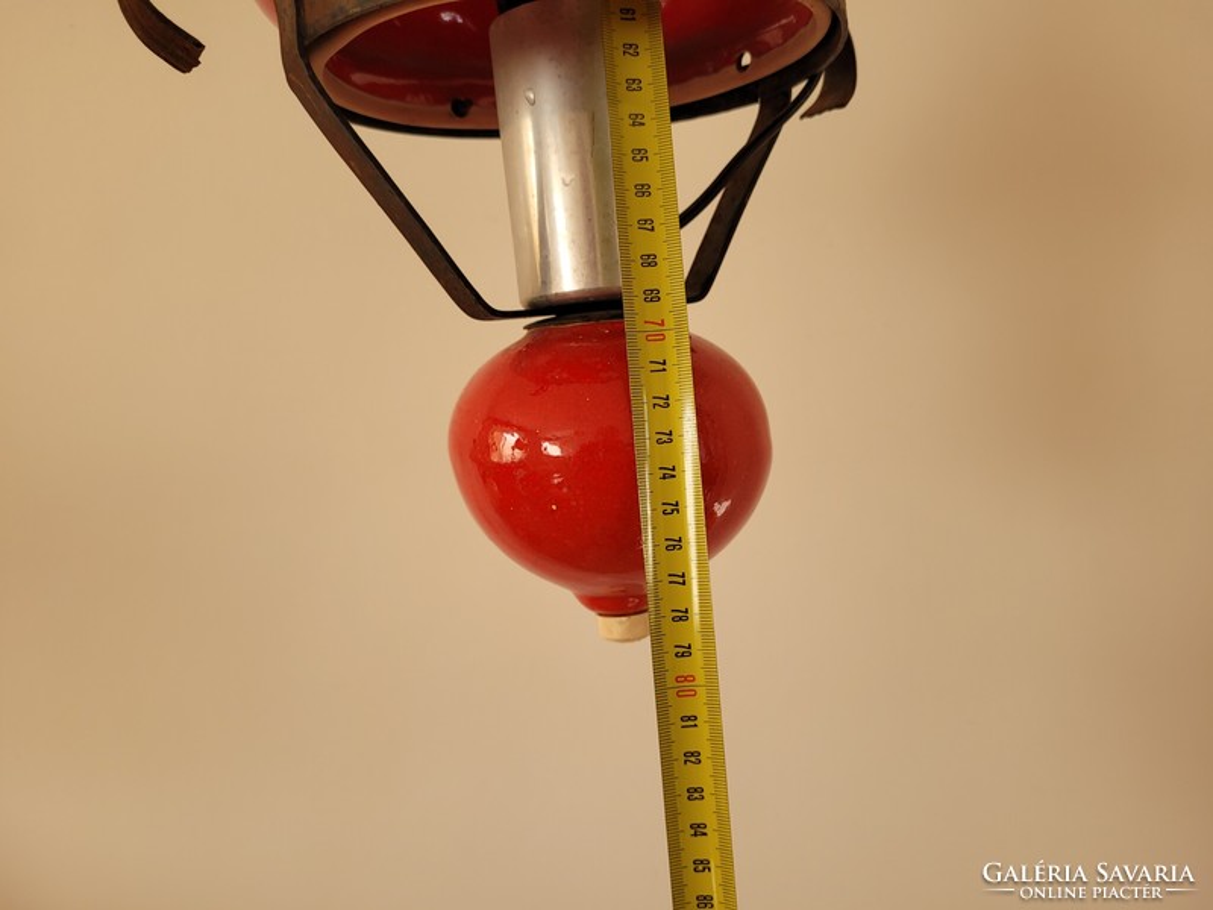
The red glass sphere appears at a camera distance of 52 cm.
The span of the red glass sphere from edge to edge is 9 cm.
